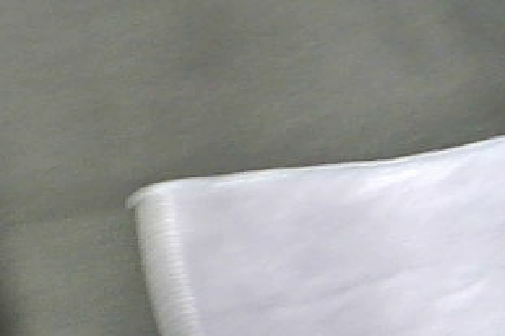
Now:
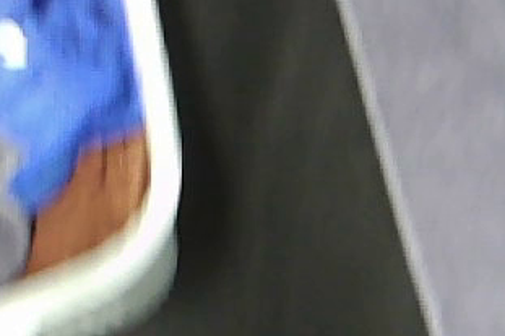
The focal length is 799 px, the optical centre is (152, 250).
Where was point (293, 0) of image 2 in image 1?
out of view
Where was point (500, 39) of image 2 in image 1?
out of view
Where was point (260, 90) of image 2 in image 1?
out of view
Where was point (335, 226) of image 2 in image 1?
out of view
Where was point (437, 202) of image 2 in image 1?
out of view
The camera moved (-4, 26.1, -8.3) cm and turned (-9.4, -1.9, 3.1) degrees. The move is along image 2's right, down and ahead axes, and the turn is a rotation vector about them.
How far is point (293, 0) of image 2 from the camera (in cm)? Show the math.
In image 1: out of view, so can't triangulate
Depth ≈ 49.1 cm
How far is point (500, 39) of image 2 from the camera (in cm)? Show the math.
In image 1: out of view, so can't triangulate
Depth ≈ 47.2 cm
